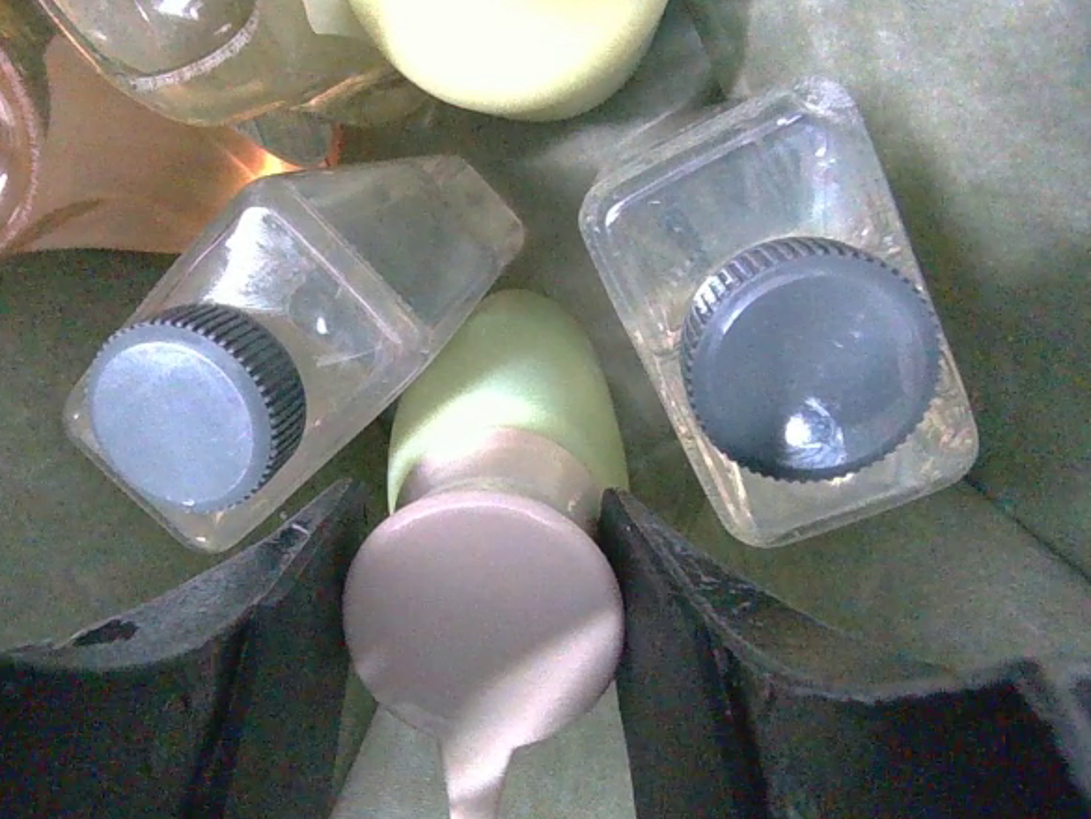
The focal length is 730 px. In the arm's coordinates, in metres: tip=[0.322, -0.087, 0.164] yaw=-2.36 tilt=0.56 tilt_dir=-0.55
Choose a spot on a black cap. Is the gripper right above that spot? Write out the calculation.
Black cap: at (812, 346)
Going straight down, the gripper lands at: (498, 500)
Offset right in the picture: about 0.049 m
Offset up in the picture: about 0.041 m
Picture right, in the arm's axes = (cos(yaw), sin(yaw)) = (cos(-2.36), sin(-2.36)) = (-0.710, -0.704)
Picture up, in the arm's axes = (-sin(yaw), cos(yaw)) = (0.704, -0.710)
Move = offset right * picture right + offset up * picture up = 0.049 * (-0.710, -0.704) + 0.041 * (0.704, -0.710) = (-0.006, -0.064) m
Target = tip + move = (0.322, -0.087) + (-0.006, -0.064) = (0.316, -0.151) m
Length of the move = sqrt((-0.006)^2 + (-0.064)^2) = 0.064 m
Lined up (within 0.02 m)? 0.064 >= 0.02, so no
